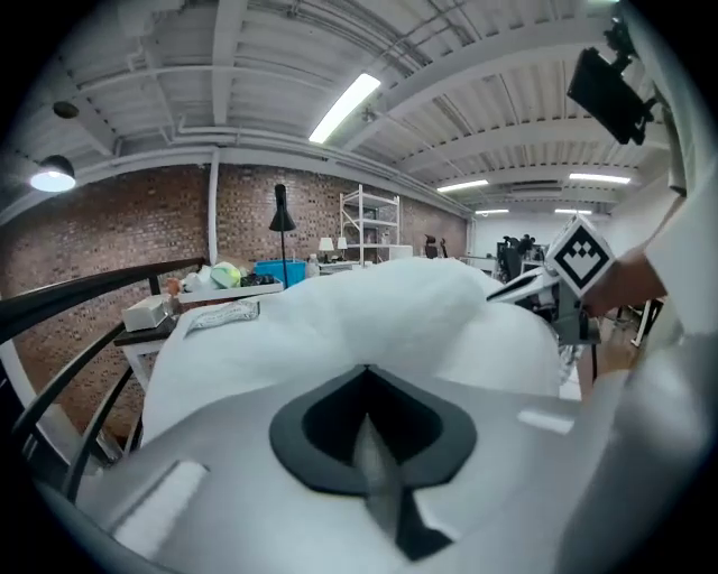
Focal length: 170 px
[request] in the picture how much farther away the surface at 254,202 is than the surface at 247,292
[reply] 167 centimetres
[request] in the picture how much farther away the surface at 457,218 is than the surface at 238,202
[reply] 369 centimetres
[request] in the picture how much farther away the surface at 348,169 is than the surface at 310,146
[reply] 86 centimetres
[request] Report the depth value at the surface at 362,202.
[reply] 301 centimetres
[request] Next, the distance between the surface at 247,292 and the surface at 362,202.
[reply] 295 centimetres
